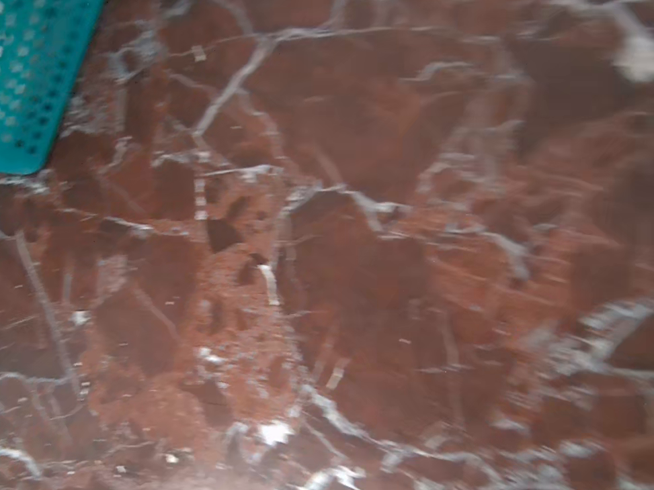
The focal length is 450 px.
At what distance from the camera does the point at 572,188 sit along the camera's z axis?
0.867 ft

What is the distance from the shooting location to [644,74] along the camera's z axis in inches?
10.48

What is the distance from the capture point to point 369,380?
271 millimetres

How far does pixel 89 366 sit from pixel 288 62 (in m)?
0.249

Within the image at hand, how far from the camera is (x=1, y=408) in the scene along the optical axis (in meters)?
0.340

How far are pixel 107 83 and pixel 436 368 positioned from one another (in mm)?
315

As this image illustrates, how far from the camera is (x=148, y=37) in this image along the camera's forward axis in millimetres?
362

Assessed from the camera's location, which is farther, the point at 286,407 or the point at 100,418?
the point at 100,418

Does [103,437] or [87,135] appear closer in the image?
[103,437]

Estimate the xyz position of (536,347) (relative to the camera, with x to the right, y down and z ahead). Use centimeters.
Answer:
(11.7, 5.5, 25.2)

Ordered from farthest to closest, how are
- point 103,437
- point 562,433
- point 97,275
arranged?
point 97,275
point 103,437
point 562,433

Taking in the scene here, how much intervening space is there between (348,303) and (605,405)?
151 mm

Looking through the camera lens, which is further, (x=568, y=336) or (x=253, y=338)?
(x=253, y=338)

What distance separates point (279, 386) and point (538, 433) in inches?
6.04

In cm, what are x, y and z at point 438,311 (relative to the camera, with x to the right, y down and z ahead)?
(6.6, 3.8, 26.9)

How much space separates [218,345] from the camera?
302 millimetres

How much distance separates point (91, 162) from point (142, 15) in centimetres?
11.2

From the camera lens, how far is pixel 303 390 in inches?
11.05

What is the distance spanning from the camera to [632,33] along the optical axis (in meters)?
0.272

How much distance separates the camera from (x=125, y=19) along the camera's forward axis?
14.64 inches

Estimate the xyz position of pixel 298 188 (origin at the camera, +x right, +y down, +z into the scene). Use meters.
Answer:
(-0.020, -0.032, 0.308)

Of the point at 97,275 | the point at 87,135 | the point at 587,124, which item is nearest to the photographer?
the point at 587,124

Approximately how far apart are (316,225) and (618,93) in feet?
0.601
